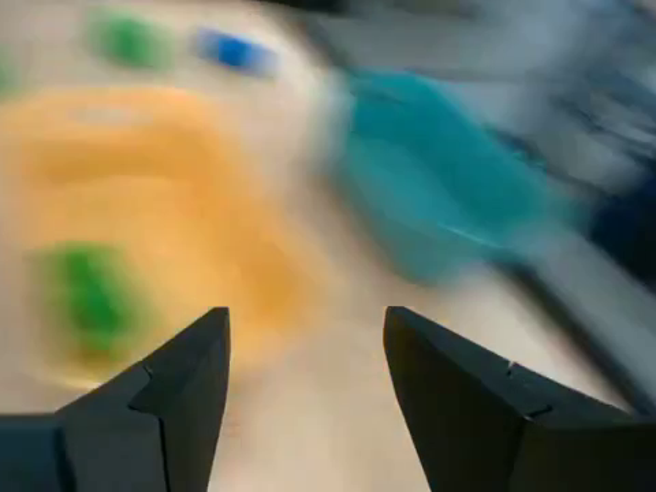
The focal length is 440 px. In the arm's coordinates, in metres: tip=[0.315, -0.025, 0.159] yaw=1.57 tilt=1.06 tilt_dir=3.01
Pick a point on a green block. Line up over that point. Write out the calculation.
Green block: at (127, 40)
Spot straight below the gripper: (209, 474)
Gap right in the image ≈ -0.118 m
Gap up in the image ≈ 0.379 m
Image right, in the arm's axes = (cos(yaw), sin(yaw)) = (cos(1.57), sin(1.57)) = (0.001, 1.000)
Image up, in the arm's axes = (-sin(yaw), cos(yaw)) = (-1.000, 0.001)
Move = gap right × image right + gap up × image up = -0.118 × (0.001, 1.000) + 0.379 × (-1.000, 0.001) = (-0.379, -0.118) m
New position = tip + move = (0.315, -0.025) + (-0.379, -0.118) = (-0.064, -0.143) m
Distance to move = √((-0.379)² + (-0.118)²) = 0.397 m
Lined up to begin with (within 0.02 m)? 0.397 ≥ 0.02, so no
